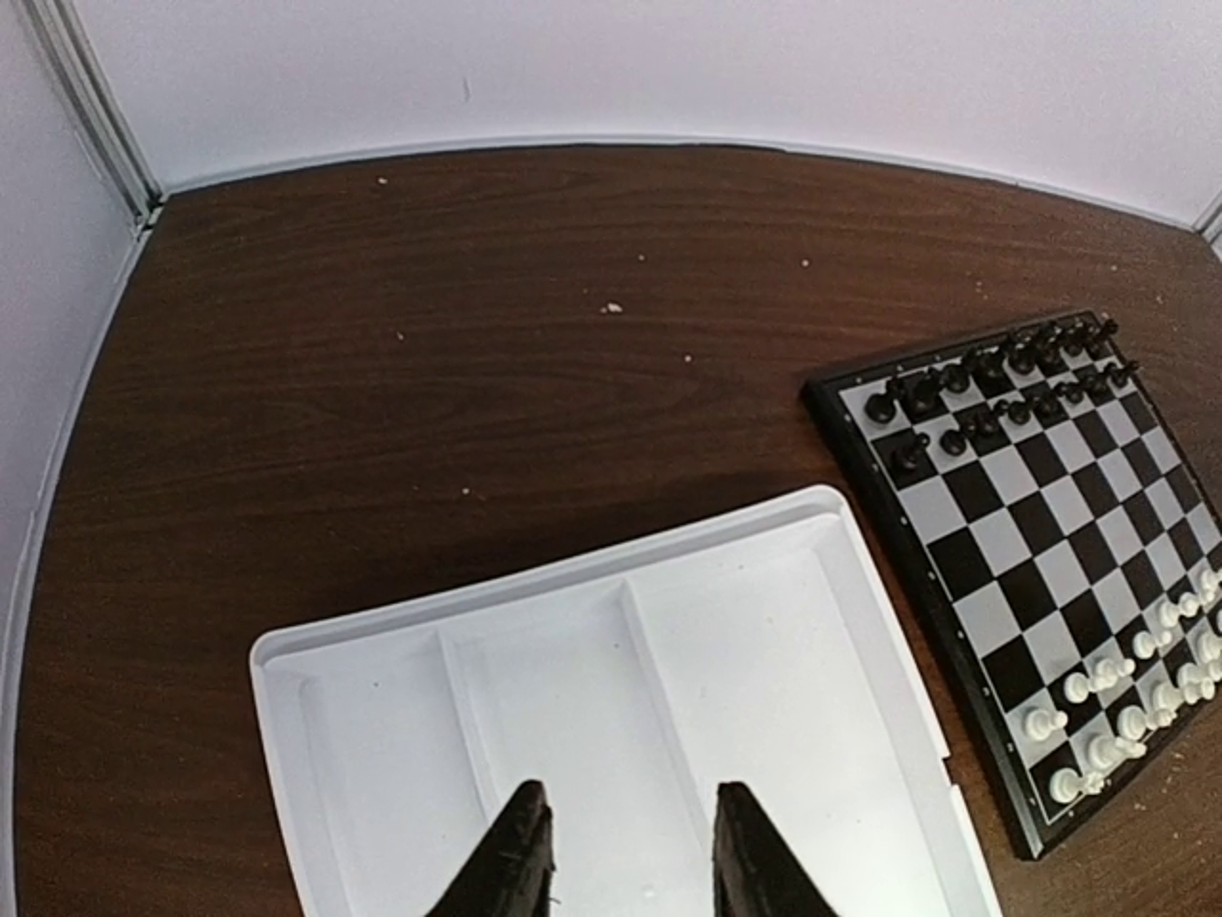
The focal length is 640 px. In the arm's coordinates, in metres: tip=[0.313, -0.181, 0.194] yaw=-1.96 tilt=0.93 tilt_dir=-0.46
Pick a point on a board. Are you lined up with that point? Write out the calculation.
Board: pixel (1041, 545)
Going straight down, the gripper lands at: (595, 803)
Gap right in the image: about 0.243 m
Gap up in the image: about 0.117 m
Image right, in the arm's axes = (cos(yaw), sin(yaw)) = (cos(-1.96), sin(-1.96)) = (-0.379, -0.925)
Image up, in the arm's axes = (-sin(yaw), cos(yaw)) = (0.925, -0.379)
Move = gap right * image right + gap up * image up = 0.243 * (-0.379, -0.925) + 0.117 * (0.925, -0.379) = (0.016, -0.269) m
Target = tip + move = (0.313, -0.181) + (0.016, -0.269) = (0.329, -0.450) m
Distance to move = sqrt(0.016^2 + (-0.269)^2) = 0.269 m
Lined up (within 0.02 m)? 0.269 >= 0.02, so no
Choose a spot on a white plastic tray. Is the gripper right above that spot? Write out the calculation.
White plastic tray: pixel (642, 673)
Going straight down, the gripper lands at: (595, 803)
Gap right in the image: about 0.020 m
Gap up in the image: about 0.059 m
Image right, in the arm's axes = (cos(yaw), sin(yaw)) = (cos(-1.96), sin(-1.96)) = (-0.379, -0.925)
Image up, in the arm's axes = (-sin(yaw), cos(yaw)) = (0.925, -0.379)
Move = gap right * image right + gap up * image up = 0.020 * (-0.379, -0.925) + 0.059 * (0.925, -0.379) = (0.047, -0.041) m
Target = tip + move = (0.313, -0.181) + (0.047, -0.041) = (0.360, -0.222) m
Distance to move = sqrt(0.047^2 + (-0.041)^2) = 0.062 m
Lined up (within 0.02 m)? 0.062 >= 0.02, so no
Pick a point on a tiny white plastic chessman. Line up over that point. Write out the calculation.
Tiny white plastic chessman: pixel (1066, 784)
Going straight down, the gripper lands at: (595, 803)
Gap right in the image: about 0.229 m
Gap up in the image: about -0.013 m (as if seen from straight overhead; perspective puts the point's pixel above the landing spot)
Image right, in the arm's axes = (cos(yaw), sin(yaw)) = (cos(-1.96), sin(-1.96)) = (-0.379, -0.925)
Image up, in the arm's axes = (-sin(yaw), cos(yaw)) = (0.925, -0.379)
Move = gap right * image right + gap up * image up = 0.229 * (-0.379, -0.925) + (-0.013) * (0.925, -0.379) = (-0.099, -0.207) m
Target = tip + move = (0.313, -0.181) + (-0.099, -0.207) = (0.214, -0.388) m
Distance to move = sqrt((-0.099)^2 + (-0.207)^2) = 0.229 m
Already lined up (within 0.02 m)? 0.229 >= 0.02, so no
